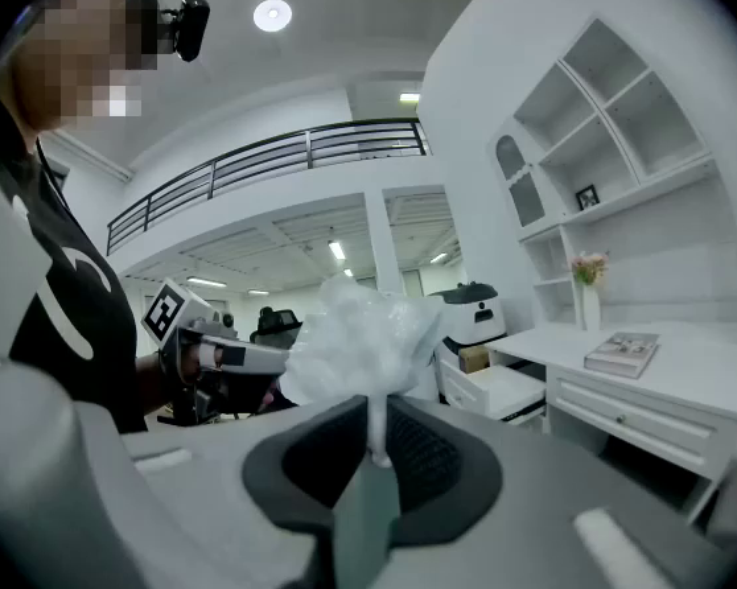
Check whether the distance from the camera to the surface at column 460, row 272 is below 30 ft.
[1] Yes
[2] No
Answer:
1
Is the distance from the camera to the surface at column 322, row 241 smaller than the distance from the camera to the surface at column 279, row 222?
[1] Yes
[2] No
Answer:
2
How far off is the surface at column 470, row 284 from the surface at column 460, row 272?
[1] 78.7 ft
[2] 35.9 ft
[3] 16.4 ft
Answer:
3
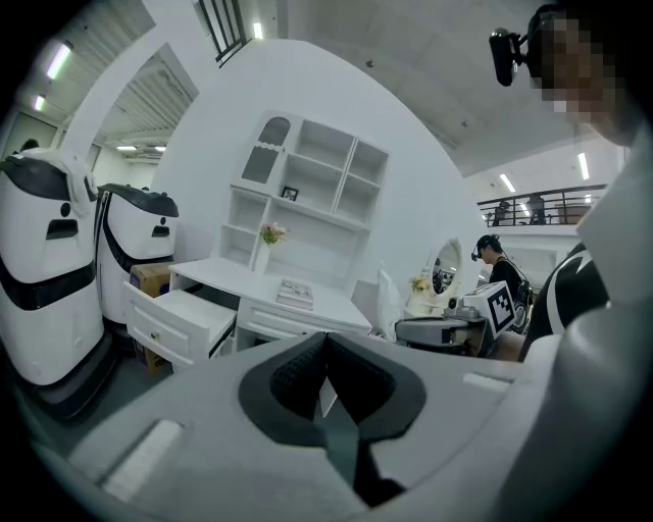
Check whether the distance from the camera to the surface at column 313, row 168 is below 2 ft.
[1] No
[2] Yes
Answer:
1
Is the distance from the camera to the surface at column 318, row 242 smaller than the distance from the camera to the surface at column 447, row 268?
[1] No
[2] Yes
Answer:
2
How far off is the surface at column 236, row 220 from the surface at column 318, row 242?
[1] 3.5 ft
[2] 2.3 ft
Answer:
2
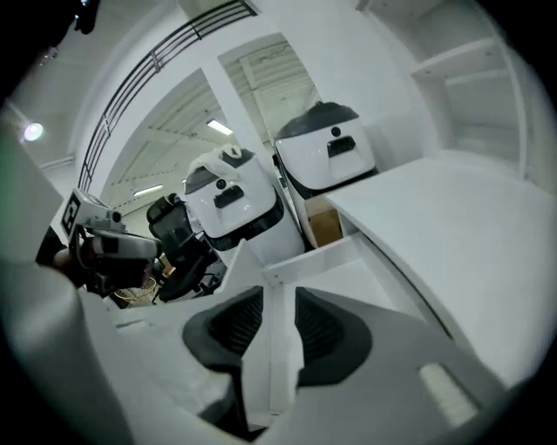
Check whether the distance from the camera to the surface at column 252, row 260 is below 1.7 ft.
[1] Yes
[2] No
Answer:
1
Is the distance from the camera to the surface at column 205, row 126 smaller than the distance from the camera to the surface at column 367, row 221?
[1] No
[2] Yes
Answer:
1
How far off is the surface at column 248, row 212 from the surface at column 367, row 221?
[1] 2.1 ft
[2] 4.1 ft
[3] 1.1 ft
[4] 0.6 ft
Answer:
1
